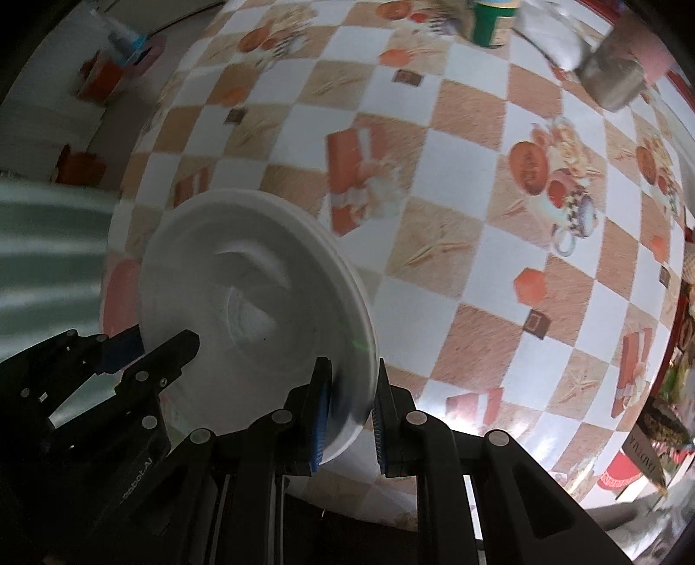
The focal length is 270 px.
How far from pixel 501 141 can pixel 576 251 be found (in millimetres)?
113

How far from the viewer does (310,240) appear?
0.095 meters

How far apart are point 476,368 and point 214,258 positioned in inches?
7.93

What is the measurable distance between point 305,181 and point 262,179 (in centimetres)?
4.1

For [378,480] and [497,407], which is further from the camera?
[378,480]

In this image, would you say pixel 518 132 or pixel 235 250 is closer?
pixel 235 250

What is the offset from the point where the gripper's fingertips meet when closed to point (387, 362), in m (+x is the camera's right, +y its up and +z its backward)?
(0.028, -0.015, -0.076)

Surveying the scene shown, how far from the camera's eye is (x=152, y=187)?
232 millimetres

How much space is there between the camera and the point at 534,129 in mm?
161

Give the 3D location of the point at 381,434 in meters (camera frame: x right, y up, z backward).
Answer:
(0.009, -0.041, -0.073)

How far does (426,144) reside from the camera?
183mm

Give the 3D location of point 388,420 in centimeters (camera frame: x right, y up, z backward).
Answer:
(1.2, -3.8, -7.7)

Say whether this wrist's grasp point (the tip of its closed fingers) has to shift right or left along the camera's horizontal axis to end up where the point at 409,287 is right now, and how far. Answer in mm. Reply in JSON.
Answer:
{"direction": "right", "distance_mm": 43}

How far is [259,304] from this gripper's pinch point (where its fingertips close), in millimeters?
70

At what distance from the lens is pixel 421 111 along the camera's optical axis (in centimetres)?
17.9

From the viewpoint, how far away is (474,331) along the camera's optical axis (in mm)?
190

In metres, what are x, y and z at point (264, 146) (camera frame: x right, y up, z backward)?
(-0.078, 0.137, -0.207)

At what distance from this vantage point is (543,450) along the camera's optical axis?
0.184 meters

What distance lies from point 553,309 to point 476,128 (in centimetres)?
16.3

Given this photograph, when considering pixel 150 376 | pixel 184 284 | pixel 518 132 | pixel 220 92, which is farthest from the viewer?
pixel 220 92

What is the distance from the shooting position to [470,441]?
6.8 centimetres

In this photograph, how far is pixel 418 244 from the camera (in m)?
0.193

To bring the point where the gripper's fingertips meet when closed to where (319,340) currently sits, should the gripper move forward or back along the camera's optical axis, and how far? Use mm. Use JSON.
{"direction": "forward", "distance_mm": 19}

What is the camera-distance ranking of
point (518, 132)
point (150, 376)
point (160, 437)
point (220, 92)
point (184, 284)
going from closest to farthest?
point (160, 437)
point (150, 376)
point (184, 284)
point (518, 132)
point (220, 92)

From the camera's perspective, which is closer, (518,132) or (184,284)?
(184,284)

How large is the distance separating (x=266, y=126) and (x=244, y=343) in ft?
0.637

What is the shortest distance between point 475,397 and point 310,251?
18.4 centimetres
